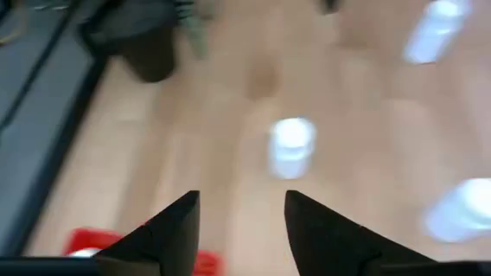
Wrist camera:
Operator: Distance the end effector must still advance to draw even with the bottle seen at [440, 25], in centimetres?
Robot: 27.6
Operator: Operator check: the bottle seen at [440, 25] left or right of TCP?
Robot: right
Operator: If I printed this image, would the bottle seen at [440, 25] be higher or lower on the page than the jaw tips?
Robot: higher
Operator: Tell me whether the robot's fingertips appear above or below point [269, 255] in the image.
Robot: above
